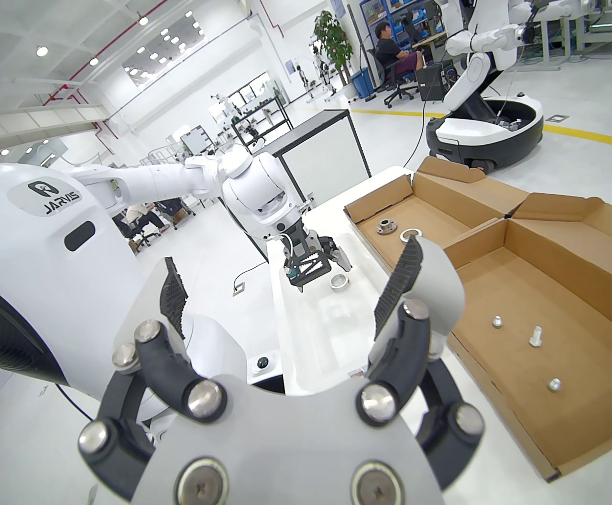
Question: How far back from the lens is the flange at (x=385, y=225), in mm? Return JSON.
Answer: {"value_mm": 622}

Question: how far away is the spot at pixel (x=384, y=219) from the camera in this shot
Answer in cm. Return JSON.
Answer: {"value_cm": 64.0}

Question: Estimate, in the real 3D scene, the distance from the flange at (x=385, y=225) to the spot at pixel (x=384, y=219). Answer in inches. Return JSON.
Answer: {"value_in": 1.1}

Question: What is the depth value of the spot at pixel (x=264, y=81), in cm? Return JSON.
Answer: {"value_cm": 572.2}

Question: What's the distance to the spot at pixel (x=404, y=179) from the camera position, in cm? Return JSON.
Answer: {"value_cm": 67.6}

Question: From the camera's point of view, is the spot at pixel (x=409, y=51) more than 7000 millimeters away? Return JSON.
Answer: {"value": false}

